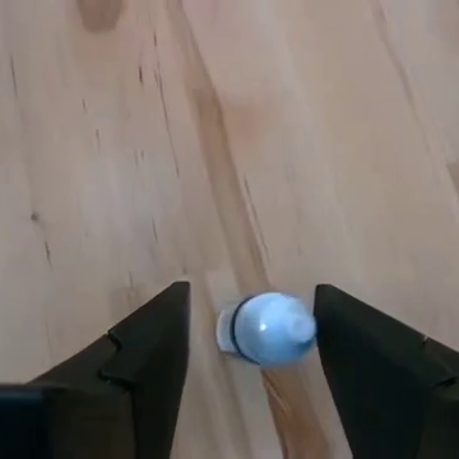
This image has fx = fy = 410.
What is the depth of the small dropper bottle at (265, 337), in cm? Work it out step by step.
Physical span ≈ 1.7 cm
Opposite edges: (265, 292), (265, 366)
Apparent span = 366 − 292 = 74 px
Distance from the camera = focal length × physical span ÷ apparent span = 410 × 1.7 ÷ 74 = 9.4 cm
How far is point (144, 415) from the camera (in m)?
0.059
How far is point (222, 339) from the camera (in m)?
0.126
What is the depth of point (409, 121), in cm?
16.2
